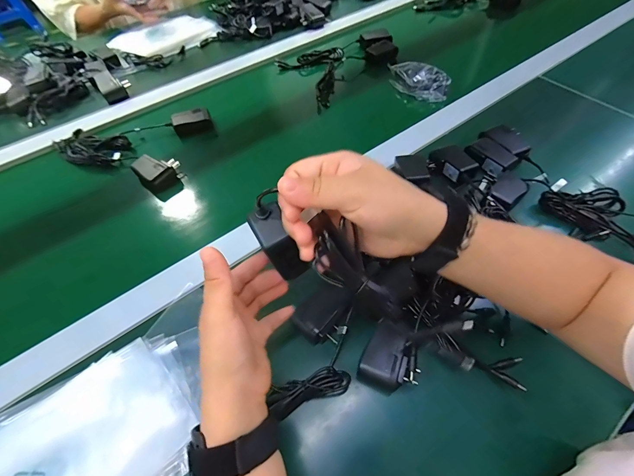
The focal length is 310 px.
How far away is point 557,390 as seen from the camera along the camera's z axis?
0.307 meters

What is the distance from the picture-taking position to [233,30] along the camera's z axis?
2.644 ft

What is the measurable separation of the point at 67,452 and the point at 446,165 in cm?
57.8

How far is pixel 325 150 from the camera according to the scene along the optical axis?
36.15 inches

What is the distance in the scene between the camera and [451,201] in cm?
44.0

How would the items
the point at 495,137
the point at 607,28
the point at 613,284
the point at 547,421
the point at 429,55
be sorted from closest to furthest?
the point at 613,284
the point at 547,421
the point at 495,137
the point at 607,28
the point at 429,55

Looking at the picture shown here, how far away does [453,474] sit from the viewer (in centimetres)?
32.2

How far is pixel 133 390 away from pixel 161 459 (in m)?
0.077

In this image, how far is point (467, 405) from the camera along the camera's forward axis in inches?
13.34

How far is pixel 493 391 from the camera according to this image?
33.1cm

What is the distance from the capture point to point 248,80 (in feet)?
2.460

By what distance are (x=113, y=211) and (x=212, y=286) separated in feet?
3.388

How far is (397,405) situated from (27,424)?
39.1 cm

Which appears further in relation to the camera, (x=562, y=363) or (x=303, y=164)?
(x=562, y=363)

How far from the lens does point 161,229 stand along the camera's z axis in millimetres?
1144

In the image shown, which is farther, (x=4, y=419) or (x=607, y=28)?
(x=607, y=28)

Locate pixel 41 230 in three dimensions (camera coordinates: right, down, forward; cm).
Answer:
(-81.9, -2.2, 91.8)

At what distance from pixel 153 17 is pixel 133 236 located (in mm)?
673

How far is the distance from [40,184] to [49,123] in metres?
0.416

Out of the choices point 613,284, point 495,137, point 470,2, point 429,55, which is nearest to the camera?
point 613,284

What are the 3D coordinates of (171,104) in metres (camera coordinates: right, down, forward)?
(-0.342, -0.314, 0.725)

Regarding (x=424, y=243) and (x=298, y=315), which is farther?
(x=298, y=315)

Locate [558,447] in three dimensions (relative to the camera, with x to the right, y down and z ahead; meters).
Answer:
(0.231, 0.200, 0.296)
